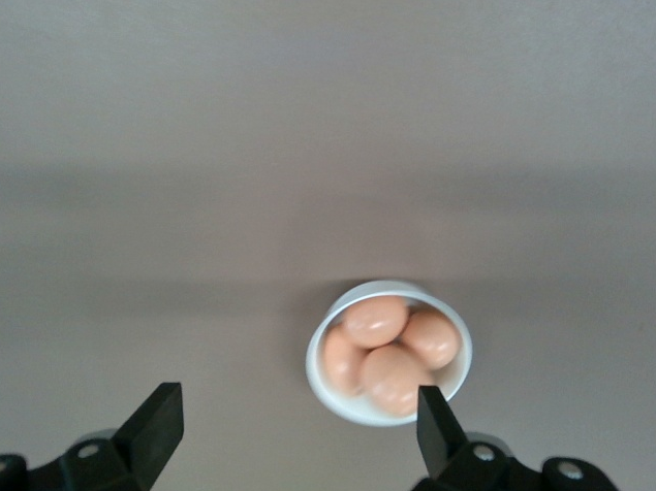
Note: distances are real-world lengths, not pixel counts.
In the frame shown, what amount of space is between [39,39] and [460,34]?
27.4 cm

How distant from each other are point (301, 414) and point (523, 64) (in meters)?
0.330

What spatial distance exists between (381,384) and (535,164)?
190 mm

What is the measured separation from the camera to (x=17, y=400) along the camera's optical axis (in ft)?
1.190

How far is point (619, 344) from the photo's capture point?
1.091 ft

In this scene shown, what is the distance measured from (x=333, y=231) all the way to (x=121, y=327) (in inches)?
7.78

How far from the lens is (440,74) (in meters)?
0.265

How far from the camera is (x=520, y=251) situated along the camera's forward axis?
30.6 cm

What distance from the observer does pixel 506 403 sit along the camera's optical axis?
13.94 inches

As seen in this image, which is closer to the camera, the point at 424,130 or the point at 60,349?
the point at 424,130

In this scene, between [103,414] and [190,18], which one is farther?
[103,414]

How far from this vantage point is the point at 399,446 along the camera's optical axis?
37.2 cm

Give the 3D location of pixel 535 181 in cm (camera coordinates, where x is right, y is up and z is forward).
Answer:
(15.0, 4.7, 28.8)

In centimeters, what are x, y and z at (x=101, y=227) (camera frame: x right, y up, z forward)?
(-17.3, 1.4, 30.5)

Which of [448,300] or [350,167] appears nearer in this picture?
[350,167]

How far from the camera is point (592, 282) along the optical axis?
1.030 feet

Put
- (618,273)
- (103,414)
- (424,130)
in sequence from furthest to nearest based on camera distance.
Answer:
(103,414)
(618,273)
(424,130)

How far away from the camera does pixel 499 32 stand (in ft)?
0.839

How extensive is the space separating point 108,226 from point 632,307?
16.60 inches

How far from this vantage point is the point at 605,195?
29.0 centimetres

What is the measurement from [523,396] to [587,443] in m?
0.087

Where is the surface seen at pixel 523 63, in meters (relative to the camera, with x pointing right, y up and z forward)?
(0.129, 0.120, 0.262)

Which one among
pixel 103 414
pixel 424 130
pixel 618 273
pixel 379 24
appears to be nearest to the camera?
pixel 379 24
